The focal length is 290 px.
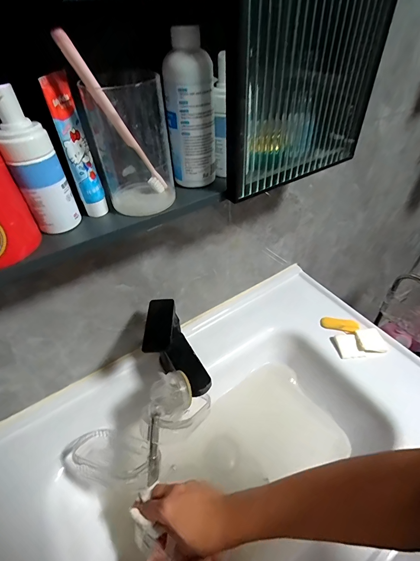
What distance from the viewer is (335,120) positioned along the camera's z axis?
0.419m

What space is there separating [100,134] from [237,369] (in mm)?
527

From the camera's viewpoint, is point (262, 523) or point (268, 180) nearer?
point (262, 523)

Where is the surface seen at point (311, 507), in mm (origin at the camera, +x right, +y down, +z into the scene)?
(105, 235, 304)

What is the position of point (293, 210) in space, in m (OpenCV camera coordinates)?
(0.185, -0.155, 0.653)

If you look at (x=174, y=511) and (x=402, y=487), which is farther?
(x=174, y=511)

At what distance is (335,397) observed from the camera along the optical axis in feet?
1.890

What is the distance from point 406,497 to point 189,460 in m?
0.391

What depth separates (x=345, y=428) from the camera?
0.554 metres

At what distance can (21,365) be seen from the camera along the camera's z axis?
463mm

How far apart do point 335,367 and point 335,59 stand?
0.507 meters

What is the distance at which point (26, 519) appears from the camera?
437 millimetres

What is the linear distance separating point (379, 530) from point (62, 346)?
18.93 inches

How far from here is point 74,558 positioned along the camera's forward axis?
417 millimetres

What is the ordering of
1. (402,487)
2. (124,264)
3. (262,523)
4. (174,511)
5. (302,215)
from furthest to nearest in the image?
1. (302,215)
2. (124,264)
3. (174,511)
4. (262,523)
5. (402,487)

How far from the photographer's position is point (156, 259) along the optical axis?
50.3 cm

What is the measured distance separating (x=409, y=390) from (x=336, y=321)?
17.7 centimetres

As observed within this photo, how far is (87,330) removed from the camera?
19.94 inches

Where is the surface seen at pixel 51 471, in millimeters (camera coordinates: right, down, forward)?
(-264, 319, 490)

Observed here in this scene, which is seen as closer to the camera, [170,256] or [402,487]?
[402,487]

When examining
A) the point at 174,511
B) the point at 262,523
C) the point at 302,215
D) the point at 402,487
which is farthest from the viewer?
the point at 302,215

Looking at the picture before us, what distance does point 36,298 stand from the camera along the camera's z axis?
1.374 ft

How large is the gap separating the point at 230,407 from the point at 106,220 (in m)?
0.459
